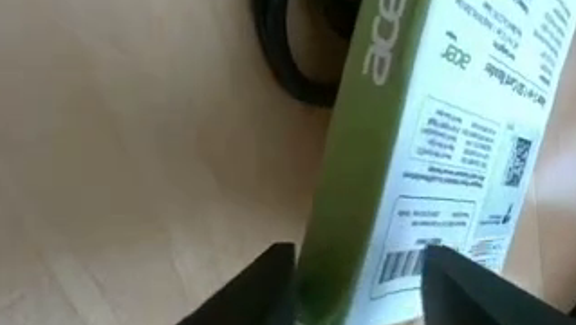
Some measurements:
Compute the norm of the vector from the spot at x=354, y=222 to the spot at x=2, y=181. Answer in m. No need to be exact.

0.06 m

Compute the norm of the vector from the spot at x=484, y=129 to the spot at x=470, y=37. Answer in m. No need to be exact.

0.02 m

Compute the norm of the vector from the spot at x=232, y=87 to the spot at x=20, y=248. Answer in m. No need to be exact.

0.05 m

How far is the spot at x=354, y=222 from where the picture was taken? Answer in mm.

94 mm

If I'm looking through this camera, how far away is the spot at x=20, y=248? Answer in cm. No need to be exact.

9 cm

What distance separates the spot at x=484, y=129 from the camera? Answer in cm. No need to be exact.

12 cm

